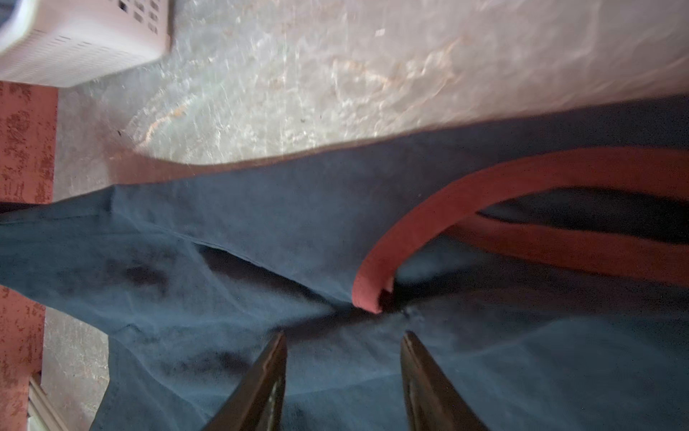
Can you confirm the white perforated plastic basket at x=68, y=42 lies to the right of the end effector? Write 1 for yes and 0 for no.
0
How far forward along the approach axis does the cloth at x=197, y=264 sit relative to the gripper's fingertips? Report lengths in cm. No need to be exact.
Approx. 10 centimetres.
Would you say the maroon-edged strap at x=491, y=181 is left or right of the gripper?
Right.
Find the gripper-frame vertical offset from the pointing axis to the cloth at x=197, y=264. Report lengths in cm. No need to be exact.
You'd move 4 centimetres down.
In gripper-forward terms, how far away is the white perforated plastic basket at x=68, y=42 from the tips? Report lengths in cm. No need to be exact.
19 centimetres more.
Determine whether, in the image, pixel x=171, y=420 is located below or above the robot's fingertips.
In the image, pixel x=171, y=420 is below the robot's fingertips.
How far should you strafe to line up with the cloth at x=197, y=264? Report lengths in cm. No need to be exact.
Around 12 centimetres left.
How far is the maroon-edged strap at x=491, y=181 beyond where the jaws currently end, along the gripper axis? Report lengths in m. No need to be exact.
Approximately 0.05 metres.
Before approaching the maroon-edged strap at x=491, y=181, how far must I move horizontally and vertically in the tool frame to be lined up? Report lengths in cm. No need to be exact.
It's 8 centimetres right and 5 centimetres up.
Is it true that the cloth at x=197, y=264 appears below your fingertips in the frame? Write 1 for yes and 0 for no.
0.
